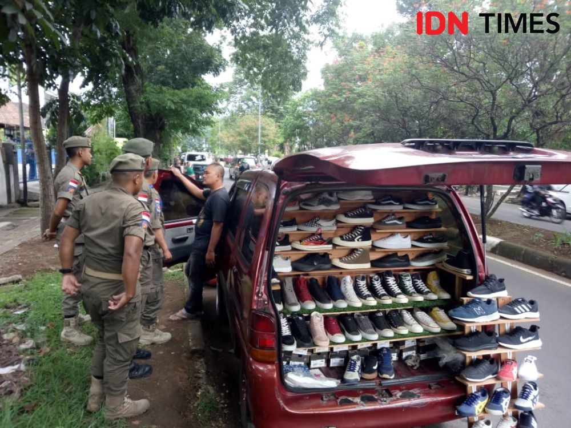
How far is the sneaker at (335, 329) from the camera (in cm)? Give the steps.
Edges: (326, 316), (340, 343)
Actual span across the view ~ 20.7 cm
Span in the image = sqrt((340 - 326)**2 + (343 - 316)**2) = 30 px
Focal length ~ 410 px
Distance = focal length * actual span / span in the image = 410 * 20.7 / 30 = 282.9 cm
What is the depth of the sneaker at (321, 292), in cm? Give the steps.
Edges: (310, 277), (327, 309)
Actual span across the view ~ 25.2 cm
Span in the image = sqrt((327 - 310)**2 + (309 - 277)**2) = 36 px
Distance = focal length * actual span / span in the image = 410 * 25.2 / 36 = 287.0 cm
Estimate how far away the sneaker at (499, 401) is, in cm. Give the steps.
Edges: (498, 387), (498, 415)
Actual span across the view ~ 16.9 cm
Span in the image = 415 - 387 = 28 px
Distance = focal length * actual span / span in the image = 410 * 16.9 / 28 = 247.5 cm
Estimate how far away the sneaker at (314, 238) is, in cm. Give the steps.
Edges: (292, 247), (322, 232)
Actual span across the view ~ 24.8 cm
Span in the image = sqrt((322 - 292)**2 + (247 - 232)**2) = 34 px
Distance = focal length * actual span / span in the image = 410 * 24.8 / 34 = 299.1 cm
